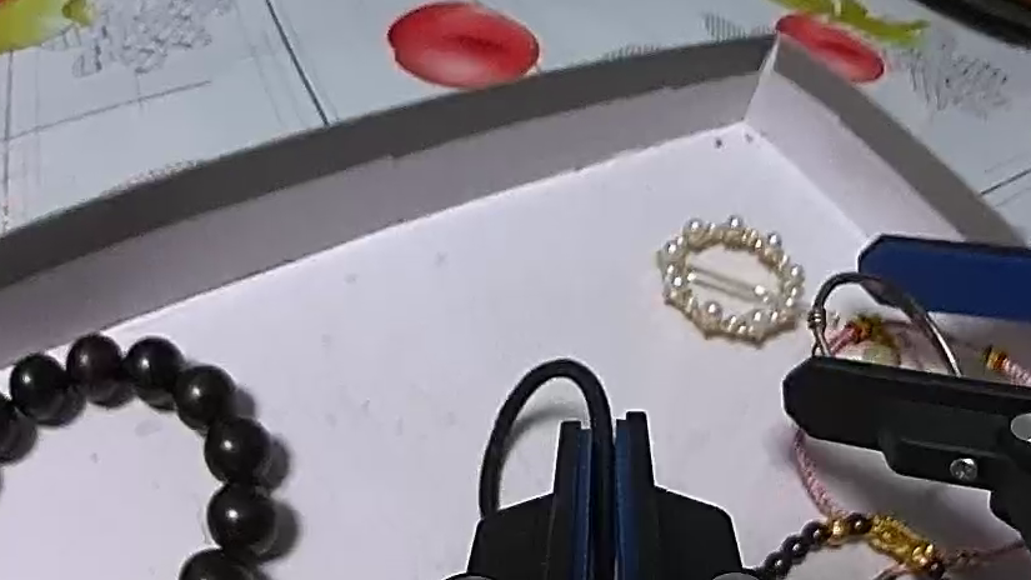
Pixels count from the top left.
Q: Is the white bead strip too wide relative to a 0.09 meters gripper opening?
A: nope
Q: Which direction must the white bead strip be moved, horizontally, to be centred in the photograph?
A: left
